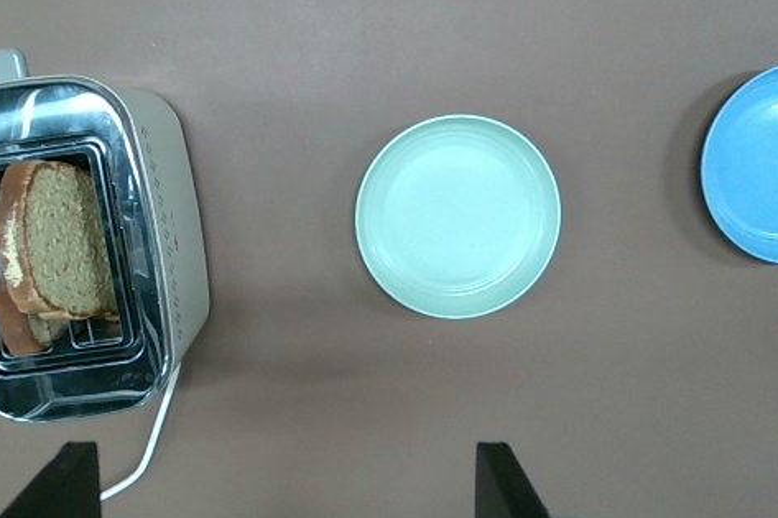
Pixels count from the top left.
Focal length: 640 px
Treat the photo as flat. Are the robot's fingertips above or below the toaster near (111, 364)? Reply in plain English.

In the photo, the robot's fingertips are below the toaster near (111, 364).

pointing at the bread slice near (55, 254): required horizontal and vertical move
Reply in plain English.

17.2 centimetres left and 1.1 centimetres up should do it.

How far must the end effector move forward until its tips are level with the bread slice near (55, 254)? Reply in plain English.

25.9 centimetres more.

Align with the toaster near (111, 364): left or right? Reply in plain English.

Left for the toaster near (111, 364).

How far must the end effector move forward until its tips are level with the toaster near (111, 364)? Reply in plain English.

Still 29.4 centimetres.

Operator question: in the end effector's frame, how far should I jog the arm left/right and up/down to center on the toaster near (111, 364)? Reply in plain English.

Aligning the claw with the toaster near (111, 364) in gripper coordinates takes 15.0 centimetres left and 7.5 centimetres down.

